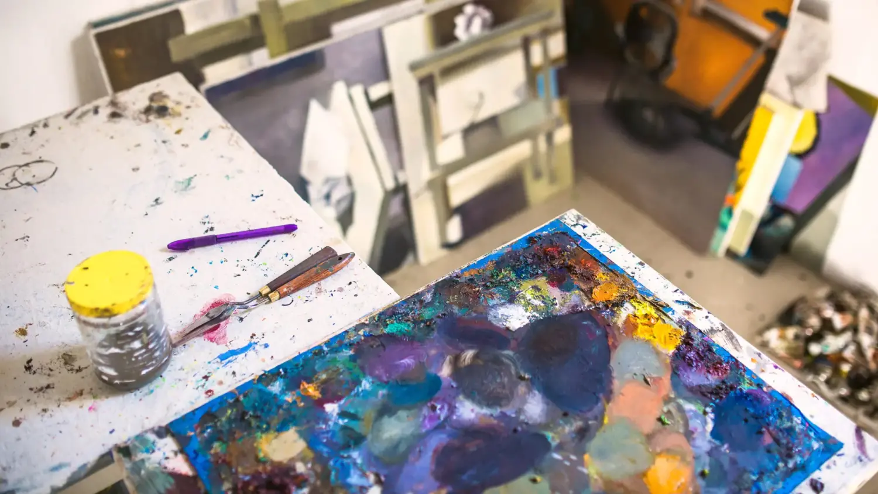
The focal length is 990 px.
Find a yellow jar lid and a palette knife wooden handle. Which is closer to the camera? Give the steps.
Yellow jar lid: at (109, 283), depth ≈ 87.9 cm
Palette knife wooden handle: at (312, 275), depth ≈ 102.4 cm
Depths: 87.9 < 102.4
Answer: yellow jar lid
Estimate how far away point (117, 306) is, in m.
0.866
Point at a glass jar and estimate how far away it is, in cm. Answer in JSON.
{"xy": [120, 318], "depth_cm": 87.4}
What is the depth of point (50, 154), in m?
1.193
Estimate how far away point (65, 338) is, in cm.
97.8
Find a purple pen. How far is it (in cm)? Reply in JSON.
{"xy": [230, 237], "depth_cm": 106.6}
